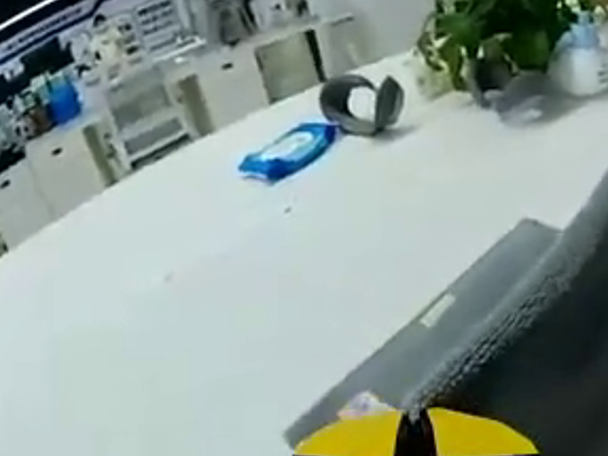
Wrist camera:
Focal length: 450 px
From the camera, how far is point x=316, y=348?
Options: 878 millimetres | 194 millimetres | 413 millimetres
413 millimetres
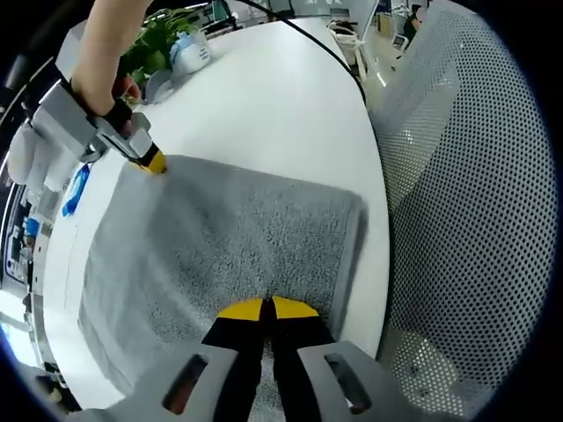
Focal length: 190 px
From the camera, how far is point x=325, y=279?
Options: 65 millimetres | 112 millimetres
112 millimetres
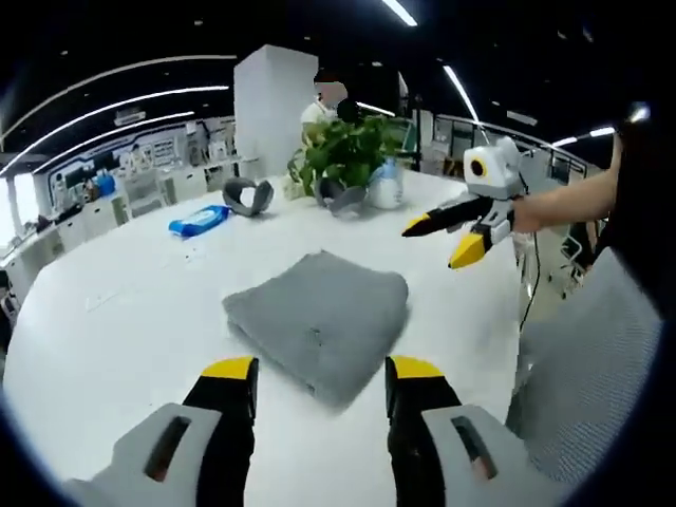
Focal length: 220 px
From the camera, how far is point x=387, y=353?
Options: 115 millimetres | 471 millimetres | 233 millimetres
233 millimetres
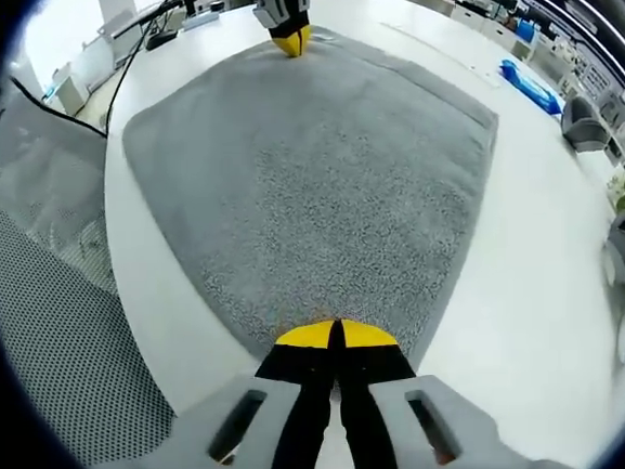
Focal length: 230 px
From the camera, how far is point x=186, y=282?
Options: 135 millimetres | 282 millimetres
135 millimetres
